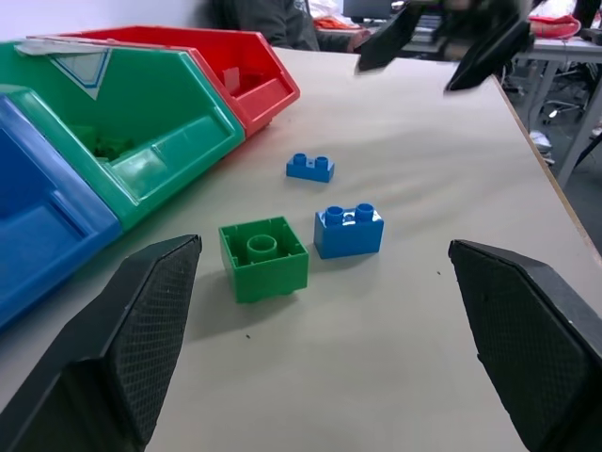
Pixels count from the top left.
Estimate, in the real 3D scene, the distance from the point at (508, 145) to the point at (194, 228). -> 27.7 centimeters
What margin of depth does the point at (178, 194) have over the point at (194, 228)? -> 3.2 centimeters
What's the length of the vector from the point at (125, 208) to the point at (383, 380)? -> 12.4 centimeters
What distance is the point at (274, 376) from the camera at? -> 13.0 centimeters
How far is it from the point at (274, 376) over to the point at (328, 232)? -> 7.4 centimeters
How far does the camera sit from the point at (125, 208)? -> 15.8 centimeters
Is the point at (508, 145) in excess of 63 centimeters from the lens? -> no
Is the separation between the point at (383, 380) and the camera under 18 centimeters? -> yes
